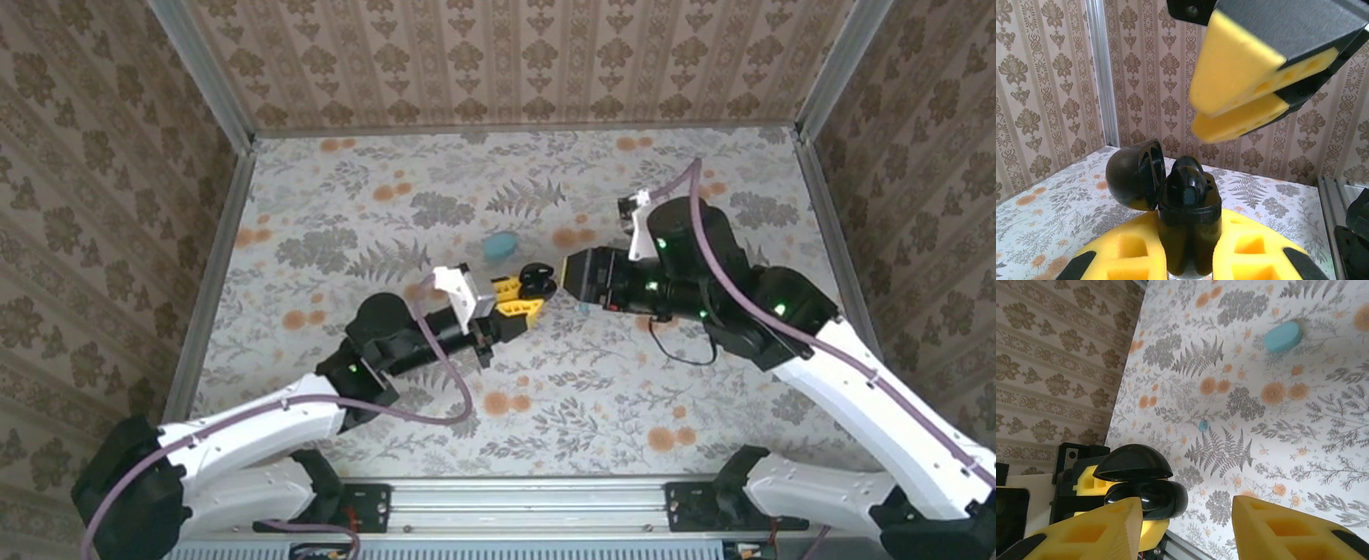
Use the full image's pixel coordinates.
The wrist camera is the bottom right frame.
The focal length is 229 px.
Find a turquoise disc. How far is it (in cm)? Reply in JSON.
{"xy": [1283, 337], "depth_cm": 38.5}
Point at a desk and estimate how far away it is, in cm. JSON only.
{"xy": [1322, 455], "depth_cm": 33.1}
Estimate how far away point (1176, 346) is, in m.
0.599
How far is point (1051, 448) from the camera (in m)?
0.683
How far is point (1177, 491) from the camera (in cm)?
12.0
